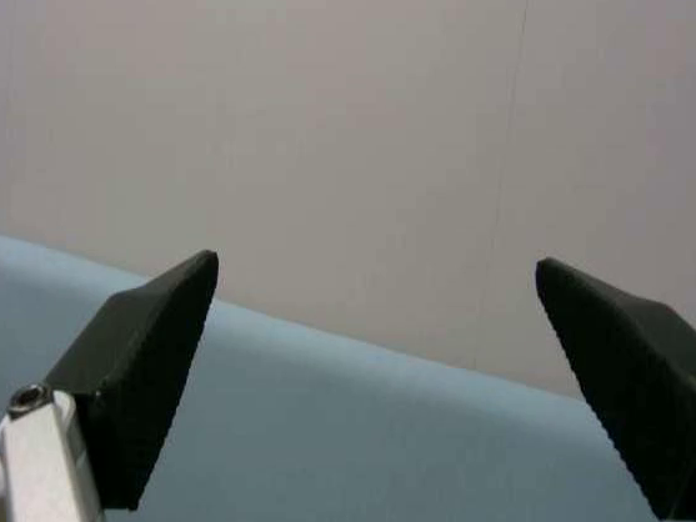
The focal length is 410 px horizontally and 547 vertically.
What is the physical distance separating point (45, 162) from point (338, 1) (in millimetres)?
429

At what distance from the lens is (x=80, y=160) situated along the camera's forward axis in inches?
21.34

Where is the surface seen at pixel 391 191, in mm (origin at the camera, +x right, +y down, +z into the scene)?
(49, -59, 460)

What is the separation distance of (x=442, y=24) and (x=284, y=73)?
188 millimetres

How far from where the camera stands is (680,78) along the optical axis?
1.347ft

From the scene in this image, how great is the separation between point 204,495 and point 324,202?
0.858 feet

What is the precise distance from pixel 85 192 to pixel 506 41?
547mm

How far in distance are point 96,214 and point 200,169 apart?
0.522 ft

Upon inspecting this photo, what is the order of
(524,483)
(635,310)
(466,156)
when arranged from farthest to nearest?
(466,156) → (524,483) → (635,310)

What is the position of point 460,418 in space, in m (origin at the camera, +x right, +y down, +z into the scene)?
(0.094, 0.099, 0.337)

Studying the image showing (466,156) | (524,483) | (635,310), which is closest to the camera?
(635,310)

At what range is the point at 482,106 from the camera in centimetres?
44.5

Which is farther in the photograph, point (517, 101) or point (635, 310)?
point (517, 101)

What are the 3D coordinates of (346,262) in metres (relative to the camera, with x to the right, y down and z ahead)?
(-0.002, 0.002, 0.468)

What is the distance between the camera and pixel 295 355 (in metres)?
0.37

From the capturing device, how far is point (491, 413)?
334mm

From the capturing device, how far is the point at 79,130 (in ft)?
1.77

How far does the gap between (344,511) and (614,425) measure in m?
0.30

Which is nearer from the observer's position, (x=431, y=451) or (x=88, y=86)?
(x=431, y=451)

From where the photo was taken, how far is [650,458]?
0.08 metres

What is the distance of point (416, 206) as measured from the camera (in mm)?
455

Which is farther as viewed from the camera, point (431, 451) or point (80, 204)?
point (80, 204)

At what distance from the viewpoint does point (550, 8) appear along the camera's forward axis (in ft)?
1.43
